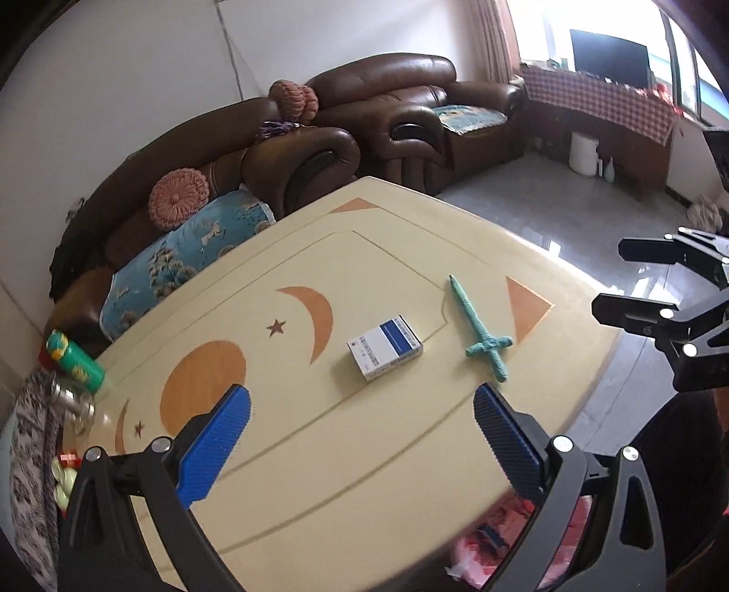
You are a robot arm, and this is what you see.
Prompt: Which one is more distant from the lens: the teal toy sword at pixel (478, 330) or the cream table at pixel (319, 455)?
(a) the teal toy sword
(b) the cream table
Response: (a)

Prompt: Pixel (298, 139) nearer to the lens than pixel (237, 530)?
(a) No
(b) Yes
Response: (a)

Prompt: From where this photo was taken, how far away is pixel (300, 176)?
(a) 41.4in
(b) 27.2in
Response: (a)

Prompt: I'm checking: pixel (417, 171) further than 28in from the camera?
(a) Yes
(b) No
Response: (a)

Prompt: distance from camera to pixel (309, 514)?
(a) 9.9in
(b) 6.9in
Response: (a)

